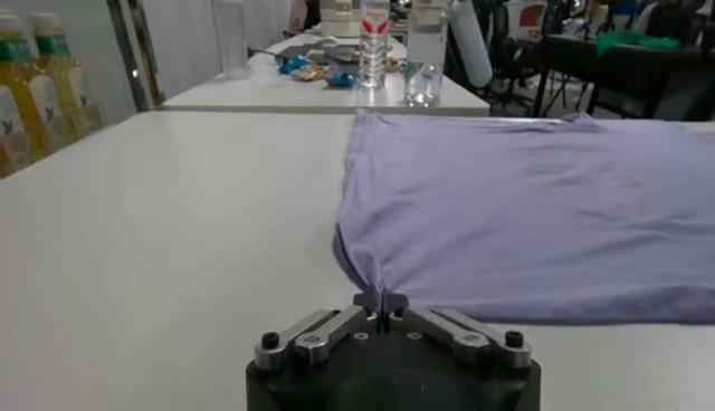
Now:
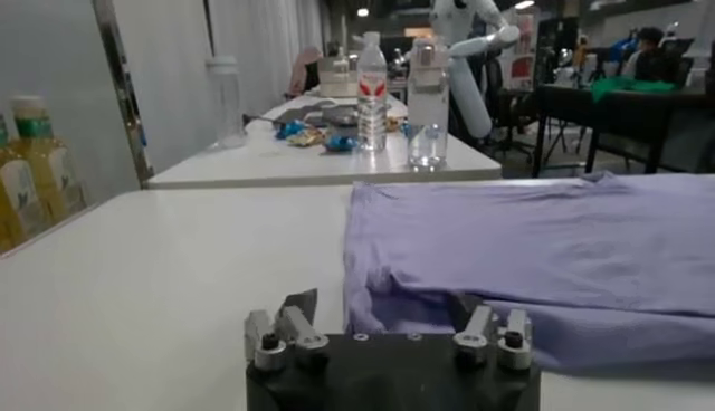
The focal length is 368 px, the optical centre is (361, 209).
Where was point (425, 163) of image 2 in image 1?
[420, 100]
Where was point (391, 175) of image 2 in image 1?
[389, 109]
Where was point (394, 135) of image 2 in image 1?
[393, 75]
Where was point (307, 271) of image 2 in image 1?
[313, 177]
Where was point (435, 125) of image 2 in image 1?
[431, 67]
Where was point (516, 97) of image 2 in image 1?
[521, 47]
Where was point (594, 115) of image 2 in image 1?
[597, 70]
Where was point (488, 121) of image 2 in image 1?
[489, 69]
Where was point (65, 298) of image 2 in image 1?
[114, 187]
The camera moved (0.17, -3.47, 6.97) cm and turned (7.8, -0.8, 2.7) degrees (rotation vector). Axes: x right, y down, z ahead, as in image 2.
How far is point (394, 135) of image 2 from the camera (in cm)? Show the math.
Match in image 1: (393, 75)
Lens distortion: small
With the camera's turn undone = (393, 75) rotated by (-7.8, 0.8, -2.7) degrees = (392, 128)
Parallax in y = 128 - 135 = -7 px, too small to triangulate
Depth ≈ 91.1 cm
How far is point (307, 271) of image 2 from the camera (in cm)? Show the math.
Match in image 1: (313, 177)
Lens distortion: small
With the camera's turn undone = (313, 177) rotated by (-7.8, 0.8, -2.7) degrees = (318, 229)
Parallax in y = 229 - 271 = -42 px
Pixels from centre = 229 - 209 = 20 px
Depth = (focal length × move down - pixels from centre × move ahead) / parallax = (368 × (-3.47) - 20 × 6.97) / (-42) = (-1276.96 - 139.4) / (-42) = -1416.36 / (-42) = 33.7 cm
